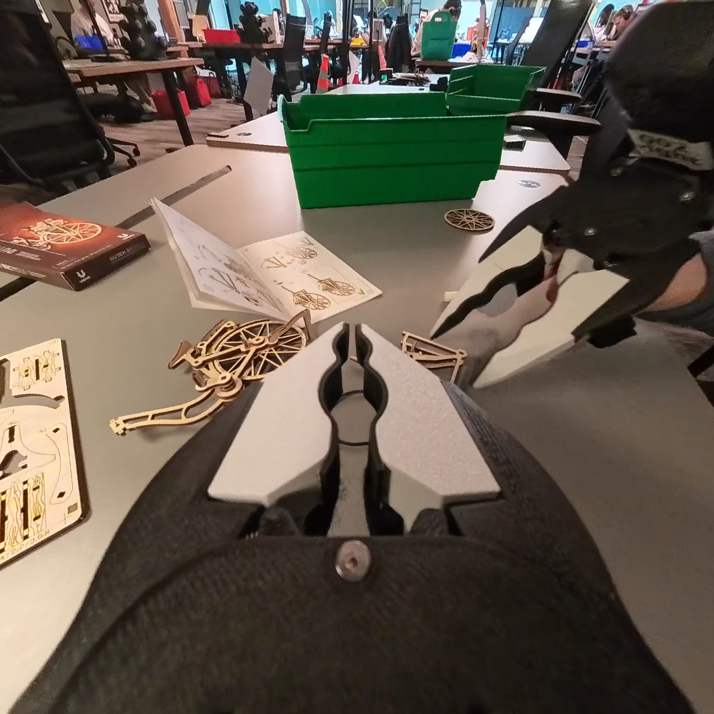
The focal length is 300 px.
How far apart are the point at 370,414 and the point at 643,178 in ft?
0.699

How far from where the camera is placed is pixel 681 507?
0.526ft

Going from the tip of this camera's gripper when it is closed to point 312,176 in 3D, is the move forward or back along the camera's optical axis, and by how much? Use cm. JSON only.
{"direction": "forward", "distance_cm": 24.2}

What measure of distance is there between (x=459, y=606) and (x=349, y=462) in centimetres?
13.4

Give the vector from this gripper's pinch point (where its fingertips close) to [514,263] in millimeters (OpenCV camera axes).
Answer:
(109, -49, 55)

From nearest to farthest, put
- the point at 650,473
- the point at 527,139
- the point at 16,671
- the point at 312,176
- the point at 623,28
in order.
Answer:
the point at 16,671, the point at 650,473, the point at 312,176, the point at 527,139, the point at 623,28

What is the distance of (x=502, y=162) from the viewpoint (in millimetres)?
575

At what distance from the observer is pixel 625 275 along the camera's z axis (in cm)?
16.9

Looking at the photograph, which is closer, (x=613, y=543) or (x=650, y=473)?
(x=613, y=543)

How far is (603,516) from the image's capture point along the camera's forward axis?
15.7 centimetres

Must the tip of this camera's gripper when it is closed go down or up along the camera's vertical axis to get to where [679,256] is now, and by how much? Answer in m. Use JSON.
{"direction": "up", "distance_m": 0.038}

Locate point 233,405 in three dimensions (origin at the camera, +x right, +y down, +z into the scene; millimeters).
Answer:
(-36, 14, 87)

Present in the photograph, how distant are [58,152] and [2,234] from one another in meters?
1.825

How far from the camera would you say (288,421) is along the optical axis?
82 millimetres

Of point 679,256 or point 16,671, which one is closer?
point 16,671

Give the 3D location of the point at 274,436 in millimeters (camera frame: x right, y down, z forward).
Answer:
(-21, 20, 78)

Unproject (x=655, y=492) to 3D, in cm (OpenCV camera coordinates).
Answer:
(16.5, 7.5, 16.6)

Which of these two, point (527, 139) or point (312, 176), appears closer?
point (312, 176)

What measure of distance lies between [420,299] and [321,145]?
9.67 inches

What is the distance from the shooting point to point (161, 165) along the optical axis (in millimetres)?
558

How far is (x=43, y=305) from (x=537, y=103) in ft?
5.138

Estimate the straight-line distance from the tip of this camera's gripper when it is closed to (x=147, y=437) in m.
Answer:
0.148

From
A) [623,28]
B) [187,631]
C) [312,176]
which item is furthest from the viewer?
[623,28]

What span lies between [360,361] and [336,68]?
6437 millimetres

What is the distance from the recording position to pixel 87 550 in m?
0.144

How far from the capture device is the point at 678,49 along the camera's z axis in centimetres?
10.8

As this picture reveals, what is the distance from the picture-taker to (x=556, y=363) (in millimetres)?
230
